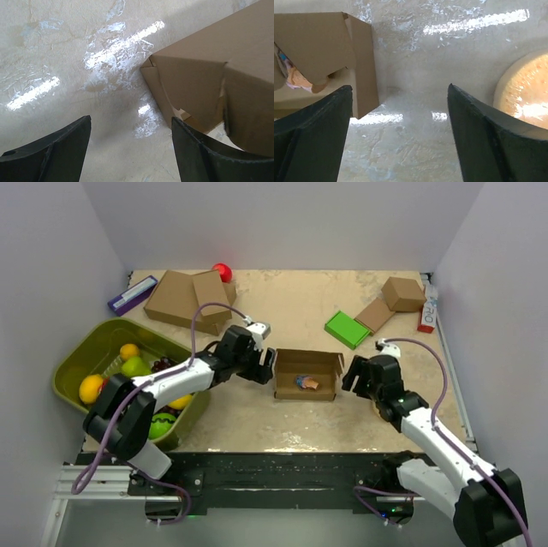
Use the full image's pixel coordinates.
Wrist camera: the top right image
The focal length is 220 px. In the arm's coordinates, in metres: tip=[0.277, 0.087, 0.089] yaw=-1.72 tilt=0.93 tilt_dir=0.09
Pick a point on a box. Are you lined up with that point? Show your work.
Box: at (309, 49)
Spot straight below the gripper: (422, 82)
Offset right in the image ≈ -0.051 m
Offset up in the image ≈ 0.027 m
Image right, in the arm's axes = (cos(yaw), sin(yaw)) = (cos(-1.72), sin(-1.72)) = (-0.149, -0.989)
Image up, in the arm's axes = (-sin(yaw), cos(yaw)) = (0.989, -0.149)
Move = offset right × image right + offset up × image up = -0.051 × (-0.149, -0.989) + 0.027 × (0.989, -0.149) = (0.034, 0.046) m
New position = tip + move = (0.277, 0.087) + (0.034, 0.046) = (0.311, 0.133) m
Length of the move = √(0.034² + 0.046²) = 0.057 m
Lined up (within 0.02 m)? 0.057 ≥ 0.02, so no
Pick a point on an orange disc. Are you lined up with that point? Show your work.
Orange disc: at (539, 93)
Spot straight below the gripper: (422, 82)
Offset right in the image ≈ 0.096 m
Offset up in the image ≈ -0.004 m
Image right, in the arm's axes = (cos(yaw), sin(yaw)) = (cos(-1.72), sin(-1.72)) = (-0.149, -0.989)
Image up, in the arm's axes = (-sin(yaw), cos(yaw)) = (0.989, -0.149)
Move = offset right × image right + offset up × image up = 0.096 × (-0.149, -0.989) + (-0.004) × (0.989, -0.149) = (-0.018, -0.094) m
New position = tip + move = (0.277, 0.087) + (-0.018, -0.094) = (0.259, -0.007) m
Length of the move = √((-0.018)² + (-0.094)²) = 0.096 m
Lined up (within 0.02 m)? 0.096 ≥ 0.02, so no
